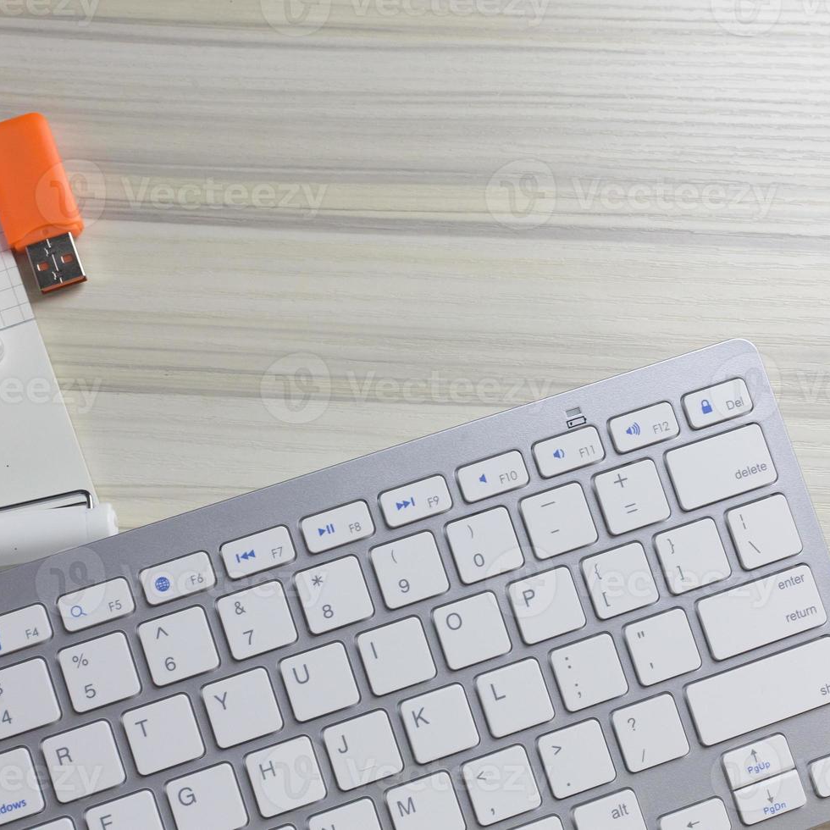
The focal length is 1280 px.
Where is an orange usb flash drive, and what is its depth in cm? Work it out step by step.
Position in the image: (33, 196)
Edge pixels: (6, 121), (65, 286)
Size in pixels = √((65 - 6)² + (286 - 121)²) = 175 px
Physical size ≈ 4.3 cm
Depth = focal length × physical size / size in pixels = 1280 × 4.3 / 175 = 31.5 cm
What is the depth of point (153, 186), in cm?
32.5
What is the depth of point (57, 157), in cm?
31.8
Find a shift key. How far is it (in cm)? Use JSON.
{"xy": [767, 691], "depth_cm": 29.3}
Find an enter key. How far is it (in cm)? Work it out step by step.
Position in the image: (761, 612)
Edge pixels: (705, 633), (816, 593)
Size in pixels = √((816 - 705)² + (633 - 593)²) = 118 px
Physical size ≈ 2.7 cm
Depth = focal length × physical size / size in pixels = 1280 × 2.7 / 118 = 29.3 cm
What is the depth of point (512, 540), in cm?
29.3
